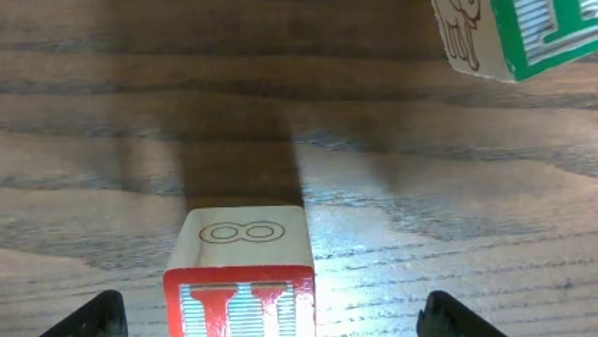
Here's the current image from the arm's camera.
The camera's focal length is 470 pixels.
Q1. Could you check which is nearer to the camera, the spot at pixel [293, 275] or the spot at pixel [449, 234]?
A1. the spot at pixel [293, 275]

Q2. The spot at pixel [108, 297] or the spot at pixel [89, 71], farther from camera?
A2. the spot at pixel [89, 71]

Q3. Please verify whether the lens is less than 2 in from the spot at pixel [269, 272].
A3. no

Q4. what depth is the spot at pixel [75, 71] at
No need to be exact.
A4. 4 in

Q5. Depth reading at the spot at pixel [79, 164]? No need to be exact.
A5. 4 in

